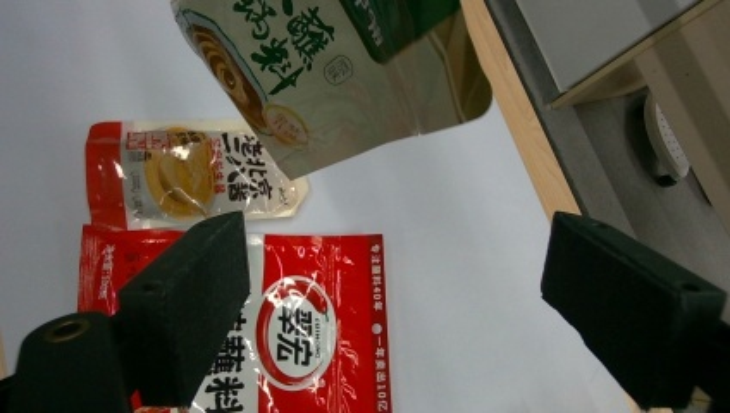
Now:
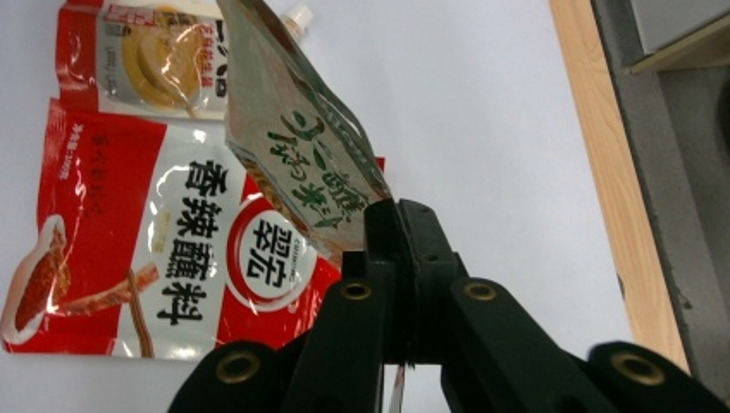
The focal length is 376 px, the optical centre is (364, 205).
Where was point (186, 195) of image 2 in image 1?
hidden
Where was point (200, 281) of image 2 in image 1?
[237, 373]
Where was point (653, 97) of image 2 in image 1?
[574, 126]
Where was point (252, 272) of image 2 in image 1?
[281, 356]
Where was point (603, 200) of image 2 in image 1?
hidden
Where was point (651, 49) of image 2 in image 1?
[564, 87]
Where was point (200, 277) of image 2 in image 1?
[236, 369]
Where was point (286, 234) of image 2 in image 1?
[307, 315]
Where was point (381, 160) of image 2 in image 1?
[379, 236]
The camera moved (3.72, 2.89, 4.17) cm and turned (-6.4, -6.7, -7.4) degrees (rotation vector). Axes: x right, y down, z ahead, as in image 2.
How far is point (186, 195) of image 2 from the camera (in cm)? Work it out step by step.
Match in image 1: hidden, so can't triangulate
Estimated depth ≈ 25.3 cm
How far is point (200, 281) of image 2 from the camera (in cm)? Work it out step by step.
Match in image 1: (237, 373)
Lens distortion: small
Without the rotation = (237, 373) rotated by (6.4, 6.7, 7.4) degrees = (272, 307)
Shift in x = 272 − 200 = 72 px
Pixels from centre = 272 − 364 = -92 px
Depth = (focal length × move right − pixels from centre × move ahead) ÷ shift = (376 × 3.72 − (-92) × 4.17) ÷ 72 = (1398.72 − (-383.64)) ÷ 72 = 1782.36 ÷ 72 = 24.8 cm
